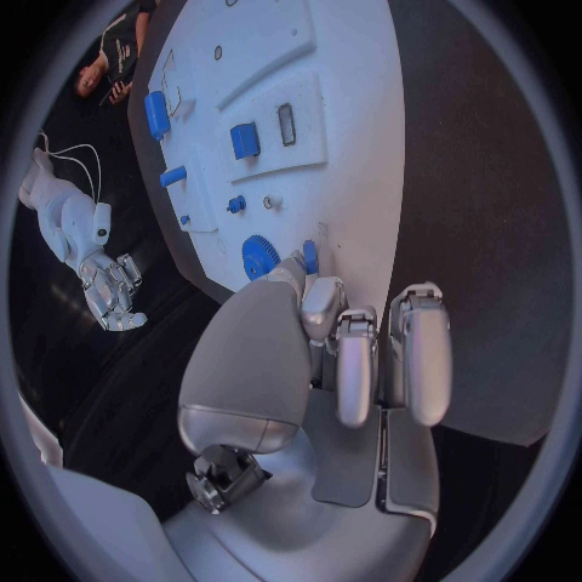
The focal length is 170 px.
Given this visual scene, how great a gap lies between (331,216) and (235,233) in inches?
5.53

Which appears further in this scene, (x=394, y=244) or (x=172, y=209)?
(x=172, y=209)

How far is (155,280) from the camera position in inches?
34.88

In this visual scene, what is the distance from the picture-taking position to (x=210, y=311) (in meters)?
0.840

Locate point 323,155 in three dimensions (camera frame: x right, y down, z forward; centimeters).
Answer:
(1.9, -7.5, 9.7)

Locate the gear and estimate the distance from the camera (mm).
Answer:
(261, 257), 182 mm

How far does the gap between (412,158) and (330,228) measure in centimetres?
7.5

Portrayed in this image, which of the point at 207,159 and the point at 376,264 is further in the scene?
the point at 207,159

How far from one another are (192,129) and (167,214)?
0.977ft

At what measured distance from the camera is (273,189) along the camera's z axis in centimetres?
14.2

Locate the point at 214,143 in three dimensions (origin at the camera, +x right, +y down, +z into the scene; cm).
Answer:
(-9.3, -13.7, 14.7)

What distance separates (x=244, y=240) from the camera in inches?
8.17

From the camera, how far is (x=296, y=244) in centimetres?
15.9

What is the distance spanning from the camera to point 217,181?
176 mm

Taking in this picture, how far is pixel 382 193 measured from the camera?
0.093m

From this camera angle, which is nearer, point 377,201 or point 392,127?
point 392,127

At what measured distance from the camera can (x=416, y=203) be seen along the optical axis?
8.4 cm

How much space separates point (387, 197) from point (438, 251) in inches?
1.92
